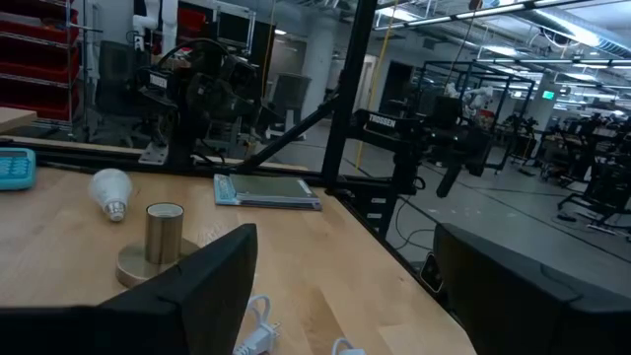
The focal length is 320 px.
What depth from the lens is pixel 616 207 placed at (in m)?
3.672

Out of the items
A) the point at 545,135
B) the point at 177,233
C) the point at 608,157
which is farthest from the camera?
the point at 545,135

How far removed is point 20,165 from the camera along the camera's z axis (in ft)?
1.730

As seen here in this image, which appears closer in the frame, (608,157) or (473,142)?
(473,142)

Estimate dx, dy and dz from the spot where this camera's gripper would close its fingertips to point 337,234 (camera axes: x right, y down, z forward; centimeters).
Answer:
(2.6, 8.1, 48.0)

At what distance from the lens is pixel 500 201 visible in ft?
12.678

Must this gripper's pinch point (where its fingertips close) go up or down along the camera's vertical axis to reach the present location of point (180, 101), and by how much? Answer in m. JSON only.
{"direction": "up", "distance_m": 0.183}

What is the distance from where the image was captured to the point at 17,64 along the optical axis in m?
2.417

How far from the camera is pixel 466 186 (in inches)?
164.59

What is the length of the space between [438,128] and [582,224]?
4.106 m

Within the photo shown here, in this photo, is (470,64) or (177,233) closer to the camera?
(177,233)

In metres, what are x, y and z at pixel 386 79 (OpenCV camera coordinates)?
(1.005, -1.465, 4.640)

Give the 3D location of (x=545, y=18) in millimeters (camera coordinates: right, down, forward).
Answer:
(3083, -2189, 4269)

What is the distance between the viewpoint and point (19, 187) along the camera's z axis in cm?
49.5

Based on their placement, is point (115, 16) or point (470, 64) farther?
point (470, 64)

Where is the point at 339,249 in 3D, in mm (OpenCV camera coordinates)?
(36, 117, 536)

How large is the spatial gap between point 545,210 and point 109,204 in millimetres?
4730

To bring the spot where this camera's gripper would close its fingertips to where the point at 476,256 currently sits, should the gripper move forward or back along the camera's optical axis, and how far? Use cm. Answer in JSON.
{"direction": "back", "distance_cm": 2.7}

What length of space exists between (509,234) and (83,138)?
3.873 metres

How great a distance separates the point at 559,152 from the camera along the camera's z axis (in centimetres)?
429.1

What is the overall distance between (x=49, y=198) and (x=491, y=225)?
3292 millimetres

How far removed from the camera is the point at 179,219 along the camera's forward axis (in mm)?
371

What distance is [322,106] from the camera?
77.2 centimetres

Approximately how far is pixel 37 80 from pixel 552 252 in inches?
171.83

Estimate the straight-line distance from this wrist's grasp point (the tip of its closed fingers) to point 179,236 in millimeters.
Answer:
327

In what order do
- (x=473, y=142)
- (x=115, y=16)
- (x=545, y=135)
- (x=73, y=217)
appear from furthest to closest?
(x=545, y=135), (x=115, y=16), (x=473, y=142), (x=73, y=217)

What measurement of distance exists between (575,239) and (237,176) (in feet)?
12.088
